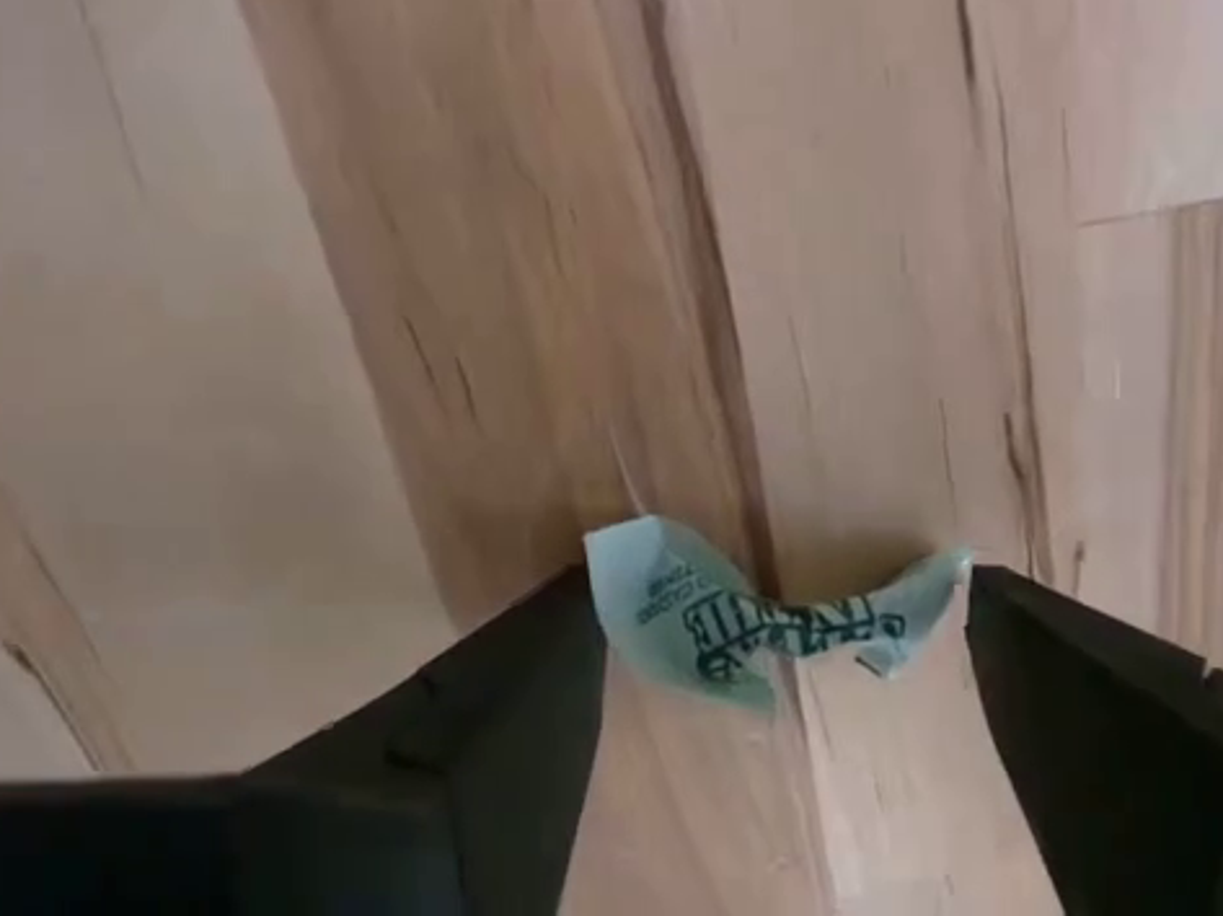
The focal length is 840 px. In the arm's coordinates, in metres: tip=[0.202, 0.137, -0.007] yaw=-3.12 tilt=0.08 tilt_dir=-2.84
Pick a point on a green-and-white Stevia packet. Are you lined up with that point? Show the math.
Green-and-white Stevia packet: at (691, 627)
Going straight down, the gripper lands at: (800, 596)
Offset right in the image: about -0.014 m
Offset up in the image: about -0.002 m
Image right, in the arm's axes = (cos(yaw), sin(yaw)) = (cos(-3.12), sin(-3.12)) = (-1.000, -0.022)
Image up, in the arm's axes = (-sin(yaw), cos(yaw)) = (0.022, -1.000)
Move = offset right * image right + offset up * image up = -0.014 * (-1.000, -0.022) + (-0.002) * (0.022, -1.000) = (0.014, 0.002) m
Goal = tip + move = (0.202, 0.137) + (0.014, 0.002) = (0.216, 0.139) m
Length of the move = sqrt(0.014^2 + 0.002^2) = 0.014 m
Lined up (within 0.02 m)? 0.014 < 0.02, so yes
